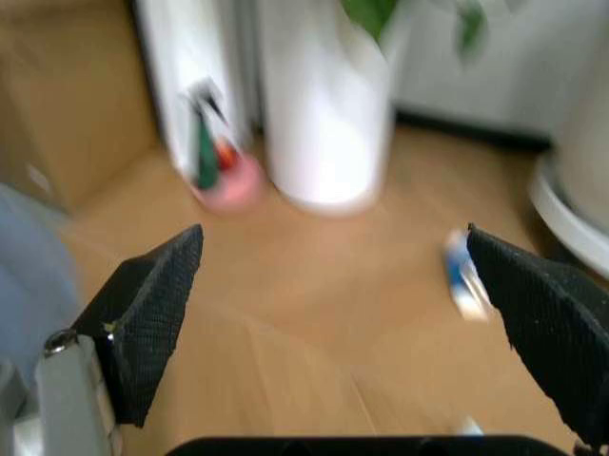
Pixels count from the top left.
Between the point at <577, 194> and the point at <187, 39>, what's closest to the camera?
[A] the point at <577, 194>
[B] the point at <187, 39>
A
Which one is closer up, the point at <190, 404> or the point at <102, 264>?
[A] the point at <190, 404>
[B] the point at <102, 264>
A
What's the straight distance from the point at <500, 126> over to the point at <324, 142>?
[A] 0.505 m
[B] 0.991 m
[C] 0.708 m
[D] 1.389 m
C
Can you estimate how far the point at <102, 264> is from the point at <190, 404>?
[A] 0.392 m
[B] 0.803 m
A
i need the depth for the point at <38, 47>
[A] 2.985 m
[B] 0.689 m
[C] 1.434 m
[D] 0.331 m
B
The point at <500, 126> and the point at <324, 142>: which of them is farther from the lens?
[A] the point at <500, 126>
[B] the point at <324, 142>
A
